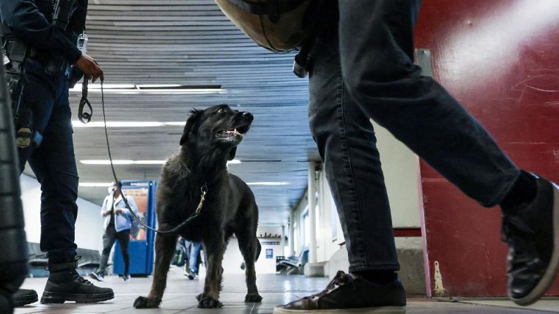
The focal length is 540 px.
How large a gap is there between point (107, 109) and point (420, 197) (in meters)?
8.59

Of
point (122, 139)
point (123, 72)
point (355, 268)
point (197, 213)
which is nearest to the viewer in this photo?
point (355, 268)

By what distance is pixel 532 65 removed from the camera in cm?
316

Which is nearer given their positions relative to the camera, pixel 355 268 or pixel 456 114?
pixel 456 114

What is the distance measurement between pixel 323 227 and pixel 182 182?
11.5m

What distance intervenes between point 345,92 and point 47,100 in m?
1.60

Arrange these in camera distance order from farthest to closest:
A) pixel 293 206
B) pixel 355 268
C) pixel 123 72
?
pixel 293 206
pixel 123 72
pixel 355 268

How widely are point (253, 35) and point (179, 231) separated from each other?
1500mm

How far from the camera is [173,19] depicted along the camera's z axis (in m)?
6.81

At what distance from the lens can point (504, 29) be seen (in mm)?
3223

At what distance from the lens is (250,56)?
7868 mm

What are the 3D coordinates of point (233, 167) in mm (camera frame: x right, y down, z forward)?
(-1405, 320, 16269)

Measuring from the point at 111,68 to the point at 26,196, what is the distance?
10.7 meters

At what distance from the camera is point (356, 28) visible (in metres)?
1.32

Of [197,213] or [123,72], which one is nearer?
[197,213]

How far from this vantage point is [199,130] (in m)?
3.00

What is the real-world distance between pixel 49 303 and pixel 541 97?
9.34ft

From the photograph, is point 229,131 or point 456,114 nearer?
point 456,114

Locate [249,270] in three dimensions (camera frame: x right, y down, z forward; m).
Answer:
(-0.19, 0.70, 3.38)

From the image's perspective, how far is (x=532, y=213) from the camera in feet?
4.15

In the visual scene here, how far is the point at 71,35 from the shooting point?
277 centimetres

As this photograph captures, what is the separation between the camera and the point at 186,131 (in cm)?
304

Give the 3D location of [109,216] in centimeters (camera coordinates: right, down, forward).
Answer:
(-331, 116, 1044)
